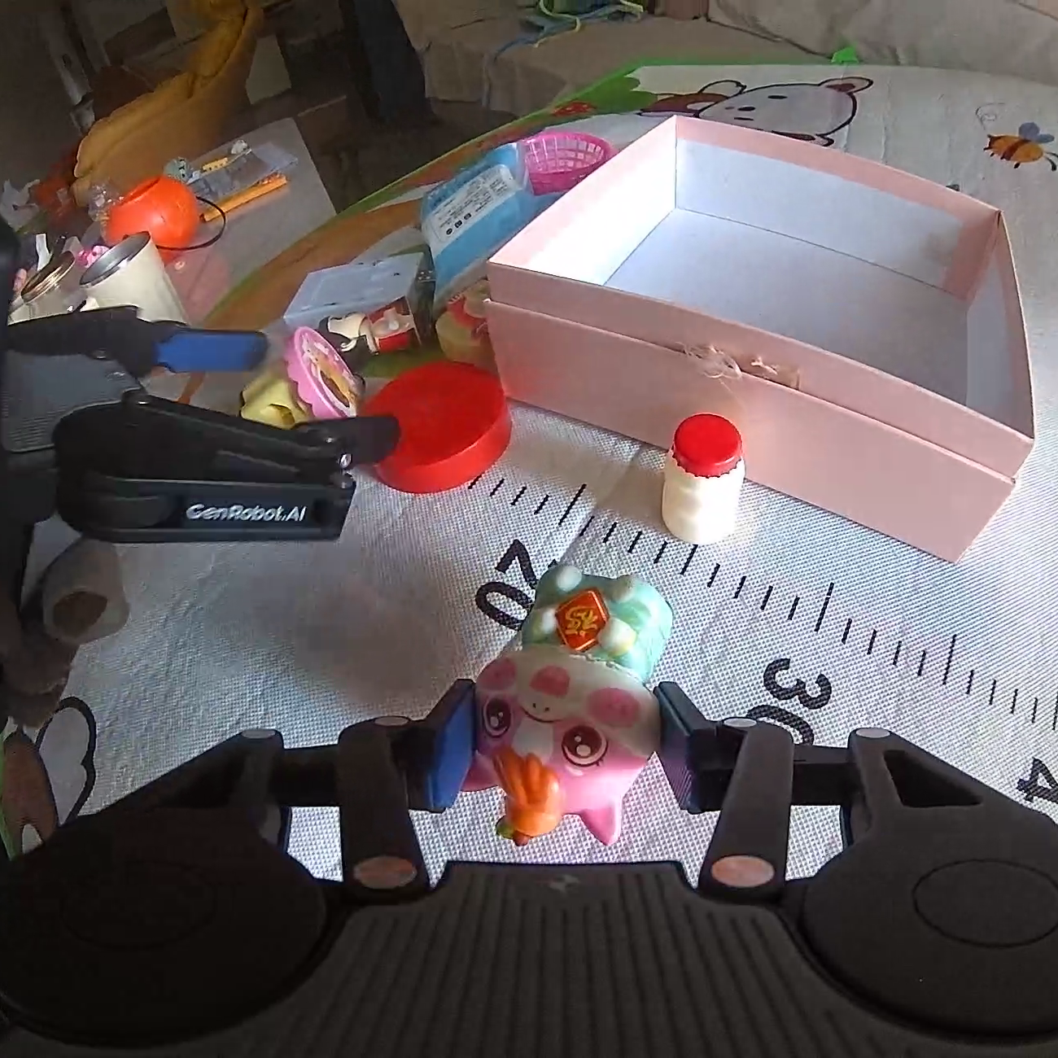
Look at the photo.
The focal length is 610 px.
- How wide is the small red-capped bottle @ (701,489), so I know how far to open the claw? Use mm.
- I'd estimate 27 millimetres.
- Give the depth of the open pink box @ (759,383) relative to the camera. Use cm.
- Looks like 19.0 centimetres.
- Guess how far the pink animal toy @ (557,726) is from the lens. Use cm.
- 12.1 centimetres from the camera.
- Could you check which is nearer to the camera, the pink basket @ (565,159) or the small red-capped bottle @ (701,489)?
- Going with the small red-capped bottle.
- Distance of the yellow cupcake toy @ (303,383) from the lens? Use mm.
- Its depth is about 223 millimetres.
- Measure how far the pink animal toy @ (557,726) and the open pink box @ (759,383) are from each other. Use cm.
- Roughly 13.2 centimetres in a straight line.
